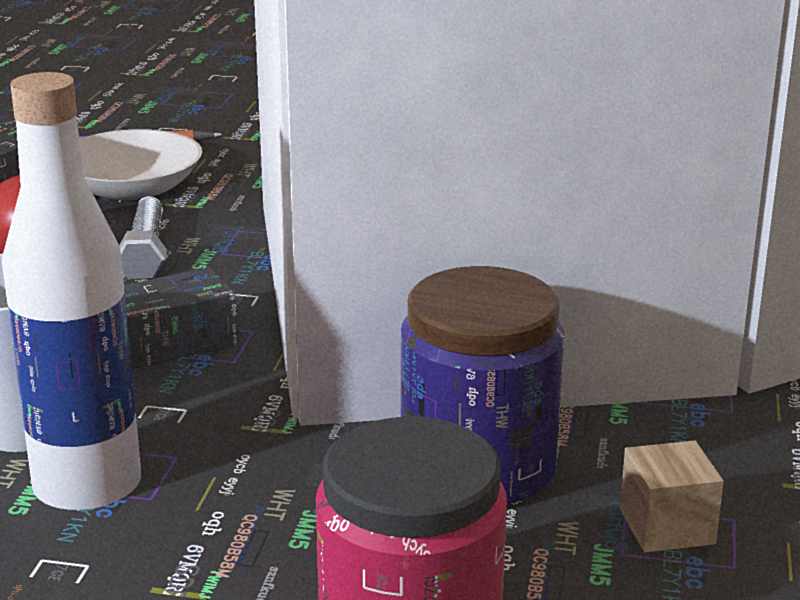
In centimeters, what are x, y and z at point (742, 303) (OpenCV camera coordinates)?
(20.4, 0.2, 86.6)

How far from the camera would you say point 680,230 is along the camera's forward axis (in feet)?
2.751

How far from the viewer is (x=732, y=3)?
781 millimetres

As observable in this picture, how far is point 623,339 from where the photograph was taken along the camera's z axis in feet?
2.842

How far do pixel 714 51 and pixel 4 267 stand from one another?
0.395 metres

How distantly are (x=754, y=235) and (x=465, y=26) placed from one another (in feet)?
0.716

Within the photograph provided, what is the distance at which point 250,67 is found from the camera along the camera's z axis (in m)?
1.480

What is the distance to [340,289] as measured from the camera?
0.825 metres

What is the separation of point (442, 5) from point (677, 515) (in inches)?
11.46

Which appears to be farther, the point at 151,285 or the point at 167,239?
the point at 167,239

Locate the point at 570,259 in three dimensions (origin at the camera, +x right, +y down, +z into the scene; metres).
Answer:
(0.098, -0.023, 0.837)

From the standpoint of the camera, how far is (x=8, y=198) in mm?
1019

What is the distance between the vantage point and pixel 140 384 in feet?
2.969

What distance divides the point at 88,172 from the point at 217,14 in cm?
50.9

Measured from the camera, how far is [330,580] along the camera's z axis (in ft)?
2.155

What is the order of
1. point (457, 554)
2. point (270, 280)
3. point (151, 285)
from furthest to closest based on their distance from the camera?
point (270, 280)
point (151, 285)
point (457, 554)

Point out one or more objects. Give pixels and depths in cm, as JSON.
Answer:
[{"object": "bolt", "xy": [143, 242], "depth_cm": 102.4}, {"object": "block", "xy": [671, 496], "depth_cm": 73.9}]

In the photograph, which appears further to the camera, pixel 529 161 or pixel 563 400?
pixel 563 400
